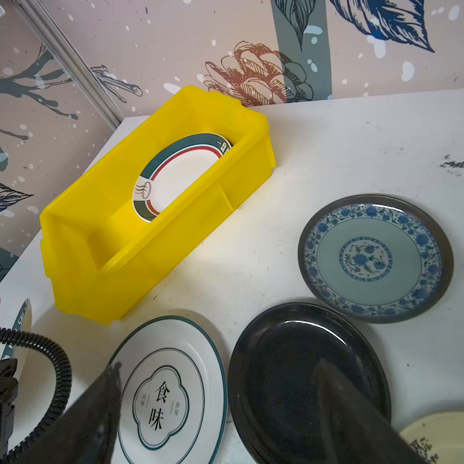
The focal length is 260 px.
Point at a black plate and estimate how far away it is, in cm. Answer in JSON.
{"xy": [297, 334], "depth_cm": 28.7}
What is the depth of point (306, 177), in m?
0.41
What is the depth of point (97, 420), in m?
0.08
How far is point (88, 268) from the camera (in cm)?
46.0
